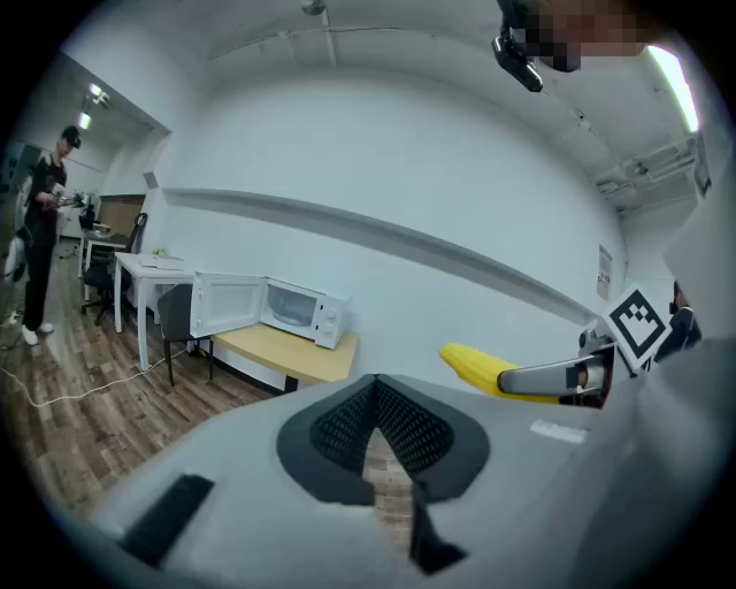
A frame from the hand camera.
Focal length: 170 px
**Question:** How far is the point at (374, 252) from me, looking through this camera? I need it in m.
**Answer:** 1.163 meters

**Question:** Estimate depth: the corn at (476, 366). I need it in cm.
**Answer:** 17.7 centimeters

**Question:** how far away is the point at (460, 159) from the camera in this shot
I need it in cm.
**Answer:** 96.3 centimeters

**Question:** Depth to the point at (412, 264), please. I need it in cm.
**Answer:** 116.0 centimeters

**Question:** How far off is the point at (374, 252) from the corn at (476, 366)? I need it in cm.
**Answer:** 105.5 centimeters

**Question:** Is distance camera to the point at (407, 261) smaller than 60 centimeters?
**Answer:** No

